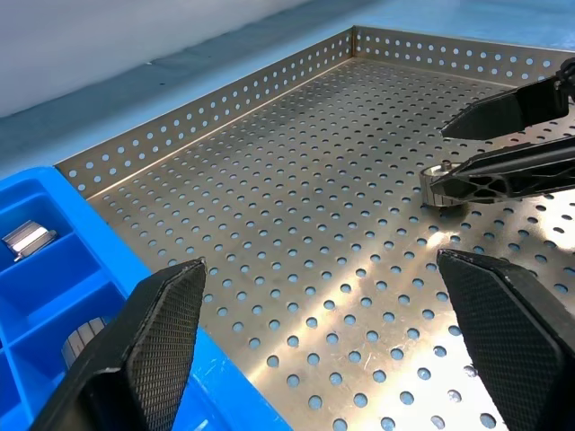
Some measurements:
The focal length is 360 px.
The point at 252,409 appears at a camera distance of 11 centimeters.
The picture puts the point at 508,154 at a depth of 18 centimeters.
Relative to the camera, the point at 411,64 sits at a depth of 43 centimeters.
From where the picture was taken, the point at 216,180 is about 31 centimeters away.
Measured from the camera, the point at 174,355 is 8 centimeters away.
